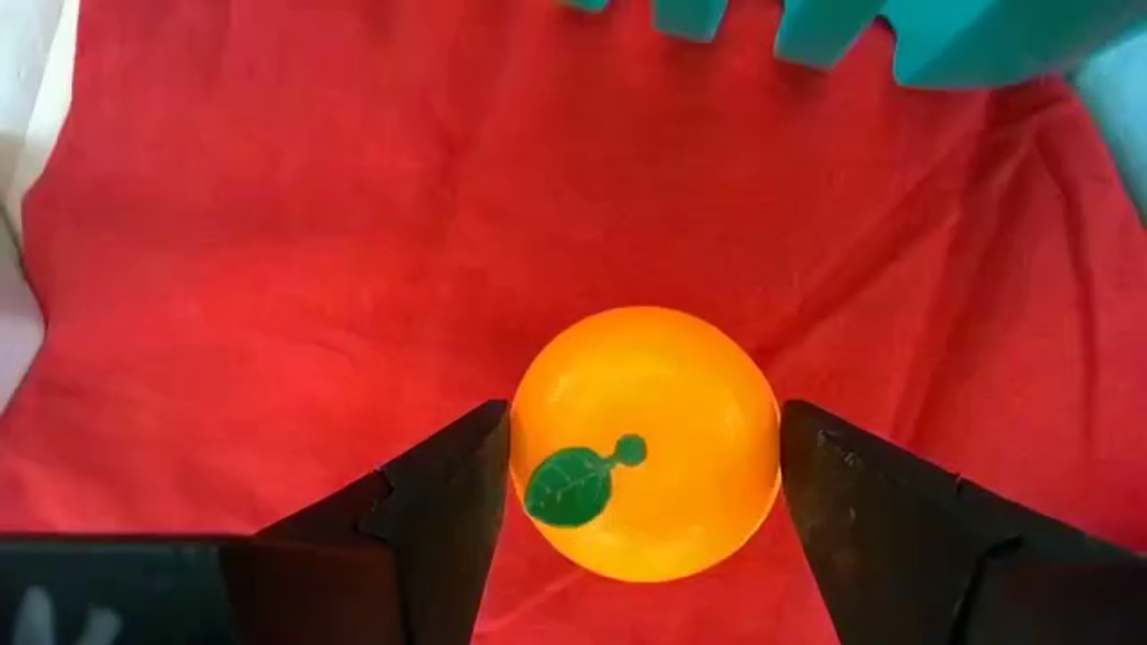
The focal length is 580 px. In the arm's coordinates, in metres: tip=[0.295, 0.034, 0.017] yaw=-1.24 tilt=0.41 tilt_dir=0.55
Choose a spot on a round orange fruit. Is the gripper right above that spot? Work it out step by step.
Round orange fruit: pixel (642, 411)
Going straight down, the gripper lands at: (632, 430)
Gap right in the image ~ 0.002 m
Gap up in the image ~ 0.005 m
Image right, in the arm's axes = (cos(yaw), sin(yaw)) = (cos(-1.24), sin(-1.24)) = (0.325, -0.946)
Image up, in the arm's axes = (-sin(yaw), cos(yaw)) = (0.946, 0.325)
Move = gap right * image right + gap up * image up = 0.002 * (0.325, -0.946) + 0.005 * (0.946, 0.325) = (0.005, 0.000) m
Target = tip + move = (0.295, 0.034) + (0.005, 0.000) = (0.300, 0.034) m
Distance to move = sqrt(0.005**2 + 0.000**2) = 0.005 m
Lined up (within 0.02 m)? 0.005 < 0.02, so yes
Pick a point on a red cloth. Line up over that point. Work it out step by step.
Red cloth: pixel (368, 181)
Going straight down, the gripper lands at: (632, 430)
Gap right in the image ~ -0.065 m
Gap up in the image ~ 0.057 m
Image right, in the arm's axes = (cos(yaw), sin(yaw)) = (cos(-1.24), sin(-1.24)) = (0.325, -0.946)
Image up, in the arm's axes = (-sin(yaw), cos(yaw)) = (0.946, 0.325)
Move = gap right * image right + gap up * image up = -0.065 * (0.325, -0.946) + 0.057 * (0.946, 0.325) = (0.033, 0.080) m
Target = tip + move = (0.295, 0.034) + (0.033, 0.080) = (0.328, 0.114) m
Distance to move = sqrt(0.033**2 + 0.080**2) = 0.087 m
Lined up before the move (within 0.02 m)? 0.087 >= 0.02, so no
